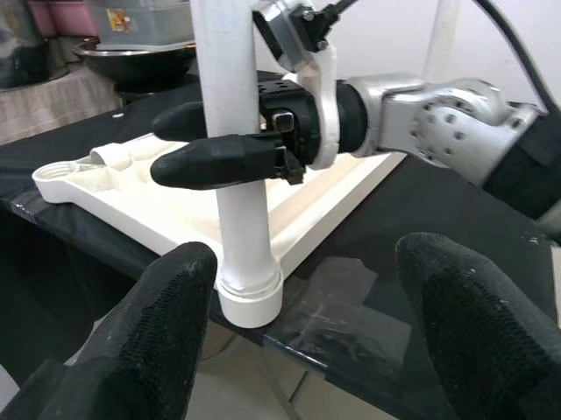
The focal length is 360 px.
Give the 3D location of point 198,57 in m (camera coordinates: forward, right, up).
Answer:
(0.202, -0.048, 0.085)

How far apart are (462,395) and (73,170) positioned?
0.512 meters

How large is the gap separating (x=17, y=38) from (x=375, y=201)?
100.2cm

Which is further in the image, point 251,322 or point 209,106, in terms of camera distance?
point 251,322

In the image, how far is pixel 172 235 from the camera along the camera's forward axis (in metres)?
0.352

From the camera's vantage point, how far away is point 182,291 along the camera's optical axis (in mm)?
76

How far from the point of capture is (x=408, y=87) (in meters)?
0.235

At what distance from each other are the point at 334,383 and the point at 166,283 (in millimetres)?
232

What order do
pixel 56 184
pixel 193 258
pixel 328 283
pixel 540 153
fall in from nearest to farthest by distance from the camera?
pixel 193 258, pixel 540 153, pixel 328 283, pixel 56 184

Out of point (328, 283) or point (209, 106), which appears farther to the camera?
point (328, 283)

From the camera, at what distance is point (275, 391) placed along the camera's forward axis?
31.01 inches

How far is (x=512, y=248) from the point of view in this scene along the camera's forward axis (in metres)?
0.379

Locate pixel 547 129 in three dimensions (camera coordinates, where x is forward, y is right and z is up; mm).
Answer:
(198, 146, 43)

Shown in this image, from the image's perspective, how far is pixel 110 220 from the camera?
0.406 m

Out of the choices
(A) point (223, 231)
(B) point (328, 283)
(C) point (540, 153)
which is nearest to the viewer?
(C) point (540, 153)

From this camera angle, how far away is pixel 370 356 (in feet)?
0.903

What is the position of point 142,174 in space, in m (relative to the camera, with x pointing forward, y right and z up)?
(0.469, -0.186, 0.043)

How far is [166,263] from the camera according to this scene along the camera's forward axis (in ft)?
0.270

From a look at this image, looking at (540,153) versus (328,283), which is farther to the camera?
(328,283)

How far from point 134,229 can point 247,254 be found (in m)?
0.173

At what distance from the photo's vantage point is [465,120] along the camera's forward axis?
0.701ft

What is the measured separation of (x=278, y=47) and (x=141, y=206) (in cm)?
27.0

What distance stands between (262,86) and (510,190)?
167 mm
